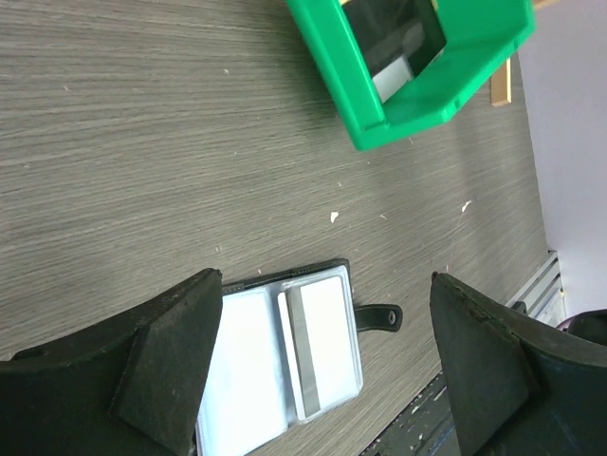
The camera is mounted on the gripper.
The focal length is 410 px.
In three-dimensional space, how far apart are the spot at 118,309 and the spot at 451,320? Tell me briefly.
Close to 168 millimetres.
In three-dimensional space, how far apart are the spot at 172,80 and the spot at 82,304? Tell me briefly.
Close to 132 millimetres.
In three-dimensional space, how far apart are the spot at 546,49 and the spot at 244,54? Tell me briefly.
Close to 586 millimetres.
What's the distance from my viewpoint to the spot at 118,309? Tell me briefly.
Close to 214 millimetres.
How far from the camera would you say the spot at 451,320 is? Answer in a sentence.
The depth is 119 millimetres.
Is the spot at 546,49 or is the spot at 172,80 the farther one from the camera? Answer in a sentence.
The spot at 546,49, it's more distant.
Let me know the depth of the spot at 244,54. Answer in a sentence.
It's about 277 millimetres away.
